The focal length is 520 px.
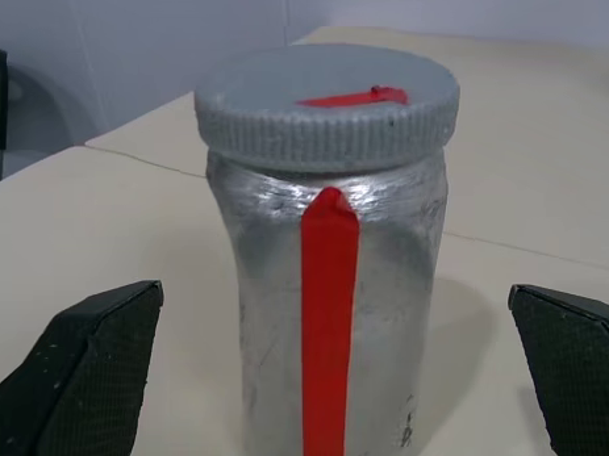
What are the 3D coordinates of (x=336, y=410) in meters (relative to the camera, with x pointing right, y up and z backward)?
(0.007, -0.042, -0.116)

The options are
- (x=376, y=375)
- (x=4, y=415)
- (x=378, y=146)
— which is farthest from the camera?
(x=376, y=375)

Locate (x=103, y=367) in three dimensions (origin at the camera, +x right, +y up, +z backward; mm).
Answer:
(-29, -20, -73)

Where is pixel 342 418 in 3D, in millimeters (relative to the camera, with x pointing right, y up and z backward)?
(9, -44, -118)

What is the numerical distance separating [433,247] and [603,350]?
0.04m

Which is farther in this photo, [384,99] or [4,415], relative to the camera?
[384,99]

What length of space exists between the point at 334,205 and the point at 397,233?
1.4cm

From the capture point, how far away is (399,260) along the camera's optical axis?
0.326 feet

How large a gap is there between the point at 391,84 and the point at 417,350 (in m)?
0.06

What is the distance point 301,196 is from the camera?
0.09m

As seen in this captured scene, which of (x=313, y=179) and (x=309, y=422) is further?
(x=309, y=422)

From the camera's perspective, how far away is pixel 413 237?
0.324ft

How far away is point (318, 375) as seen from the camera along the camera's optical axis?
0.361ft

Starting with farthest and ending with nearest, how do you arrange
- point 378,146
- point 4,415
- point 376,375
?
point 376,375 → point 378,146 → point 4,415

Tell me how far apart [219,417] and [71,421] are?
9.9 centimetres

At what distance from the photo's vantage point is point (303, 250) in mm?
94

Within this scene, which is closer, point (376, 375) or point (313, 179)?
point (313, 179)

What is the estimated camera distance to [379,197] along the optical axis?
9.2 centimetres

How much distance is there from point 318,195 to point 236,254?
0.02 m

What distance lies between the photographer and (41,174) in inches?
13.00

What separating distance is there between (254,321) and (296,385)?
0.058 ft

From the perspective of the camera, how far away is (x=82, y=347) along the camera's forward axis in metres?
0.07

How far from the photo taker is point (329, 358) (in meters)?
0.11
